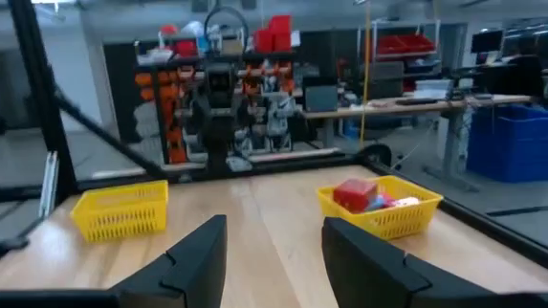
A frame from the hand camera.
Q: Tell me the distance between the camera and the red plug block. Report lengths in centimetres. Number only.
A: 43.8
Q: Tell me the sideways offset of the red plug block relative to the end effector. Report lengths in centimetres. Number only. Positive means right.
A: +14.7
